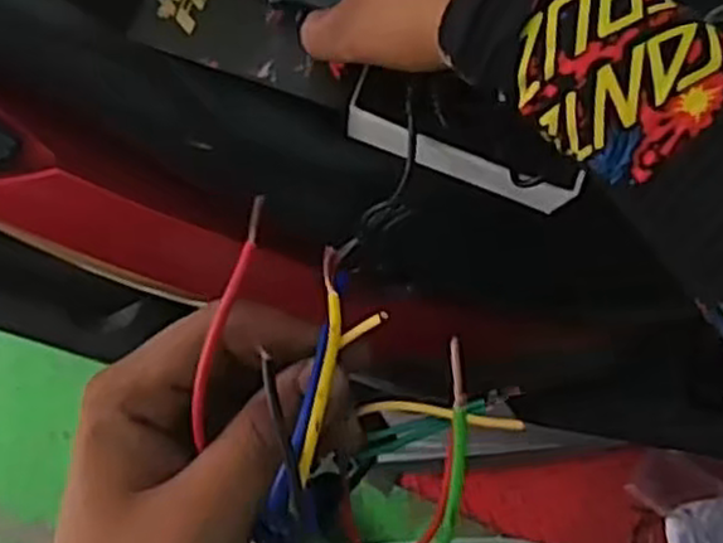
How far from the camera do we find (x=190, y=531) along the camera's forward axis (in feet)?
0.865

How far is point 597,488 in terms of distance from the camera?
122.6 cm

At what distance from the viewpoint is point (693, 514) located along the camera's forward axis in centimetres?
120.4

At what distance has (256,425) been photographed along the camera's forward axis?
0.878ft

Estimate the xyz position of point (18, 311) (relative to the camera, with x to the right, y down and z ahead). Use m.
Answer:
(-0.337, 0.035, 0.902)

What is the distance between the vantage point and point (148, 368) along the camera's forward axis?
0.918 feet

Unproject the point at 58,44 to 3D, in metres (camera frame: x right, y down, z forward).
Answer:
(-0.180, -0.136, 0.522)

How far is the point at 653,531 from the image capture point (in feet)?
3.959

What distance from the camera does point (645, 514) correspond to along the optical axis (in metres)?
1.208

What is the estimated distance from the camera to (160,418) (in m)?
0.280

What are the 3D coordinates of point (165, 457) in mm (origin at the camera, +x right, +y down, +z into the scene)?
(-58, 54, 277)

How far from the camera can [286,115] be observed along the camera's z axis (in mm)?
503
